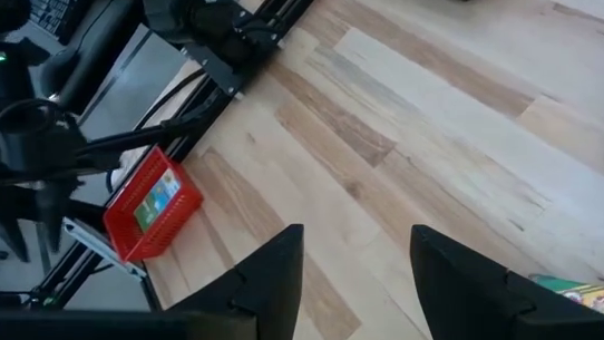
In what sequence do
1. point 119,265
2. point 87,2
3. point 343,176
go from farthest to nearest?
point 87,2 > point 119,265 > point 343,176

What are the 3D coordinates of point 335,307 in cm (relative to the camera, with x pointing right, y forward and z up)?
(3.9, 40.2, -15.4)

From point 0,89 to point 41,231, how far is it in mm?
142

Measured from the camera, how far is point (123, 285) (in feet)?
2.008

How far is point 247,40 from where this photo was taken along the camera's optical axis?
580mm

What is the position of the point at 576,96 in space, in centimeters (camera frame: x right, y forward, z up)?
(26.9, 33.8, 7.2)

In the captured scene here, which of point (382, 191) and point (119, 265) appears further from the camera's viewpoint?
point (119, 265)

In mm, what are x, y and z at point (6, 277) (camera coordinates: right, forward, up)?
(-2084, 2660, -757)

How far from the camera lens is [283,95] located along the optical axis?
554 mm

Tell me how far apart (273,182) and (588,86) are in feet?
1.230

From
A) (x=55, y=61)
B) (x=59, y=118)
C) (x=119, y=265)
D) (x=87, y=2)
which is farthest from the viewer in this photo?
(x=87, y=2)

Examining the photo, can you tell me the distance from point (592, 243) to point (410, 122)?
0.215 metres

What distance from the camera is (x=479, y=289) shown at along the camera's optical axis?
65mm

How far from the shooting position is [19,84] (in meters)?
0.370

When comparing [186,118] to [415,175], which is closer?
[415,175]

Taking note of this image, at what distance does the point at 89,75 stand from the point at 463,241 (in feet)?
2.741

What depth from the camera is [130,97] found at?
8.141 feet

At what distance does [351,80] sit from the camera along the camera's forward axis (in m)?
0.494

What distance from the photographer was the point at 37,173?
1.222 feet

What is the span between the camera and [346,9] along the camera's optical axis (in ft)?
1.779

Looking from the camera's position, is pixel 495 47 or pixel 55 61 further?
pixel 55 61

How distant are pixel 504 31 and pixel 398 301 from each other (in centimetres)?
32.1

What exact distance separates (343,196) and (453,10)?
0.882 feet
